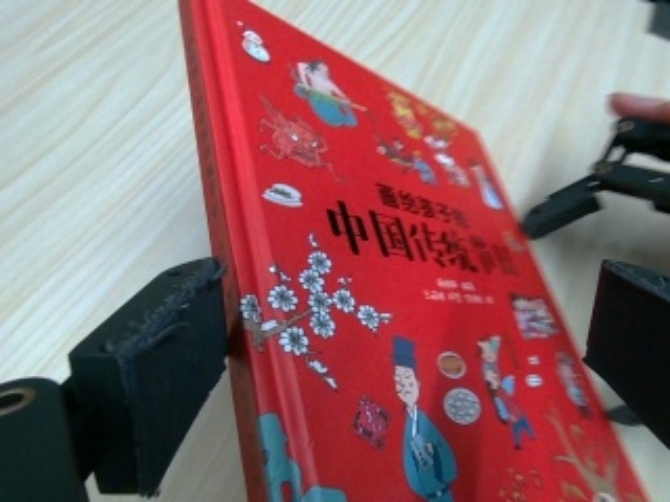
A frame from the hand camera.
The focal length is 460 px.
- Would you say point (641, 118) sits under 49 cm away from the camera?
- Yep
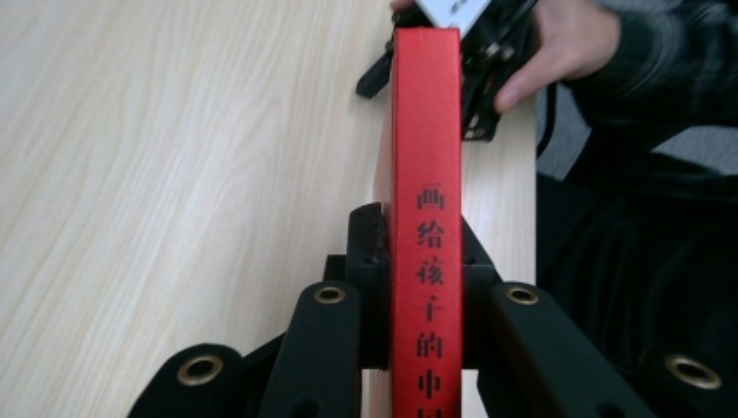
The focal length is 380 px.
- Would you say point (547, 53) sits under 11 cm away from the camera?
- Nope
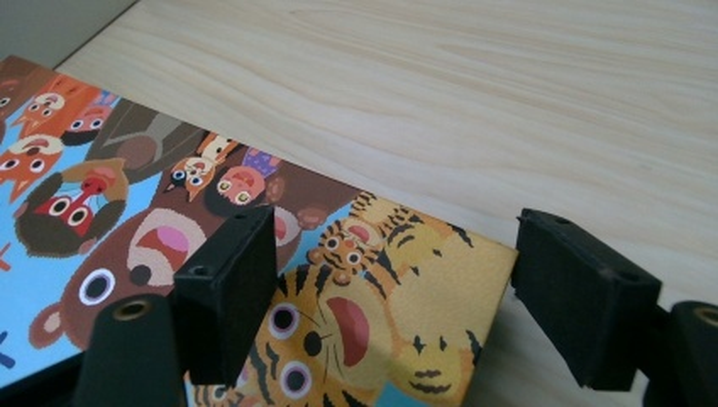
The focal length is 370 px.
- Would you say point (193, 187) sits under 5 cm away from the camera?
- Nope
